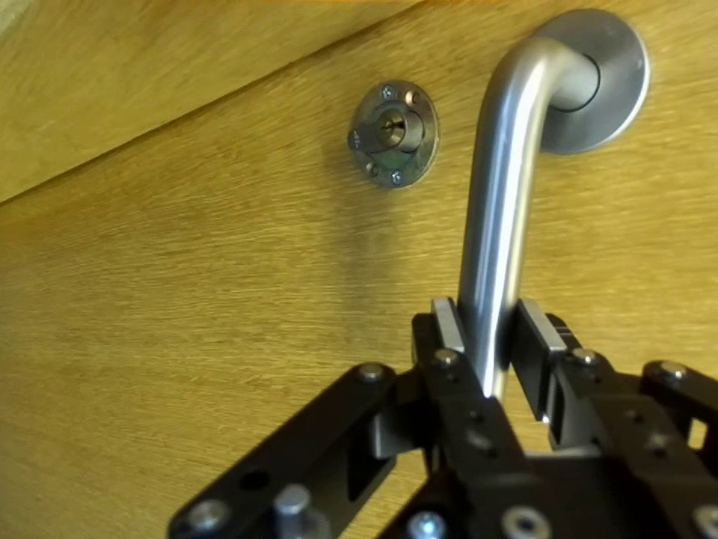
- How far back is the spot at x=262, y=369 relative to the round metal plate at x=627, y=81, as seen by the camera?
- ~15.2 cm
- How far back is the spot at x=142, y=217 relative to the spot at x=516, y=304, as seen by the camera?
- ~23.2 cm
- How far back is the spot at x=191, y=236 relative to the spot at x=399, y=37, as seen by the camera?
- ~12.5 cm
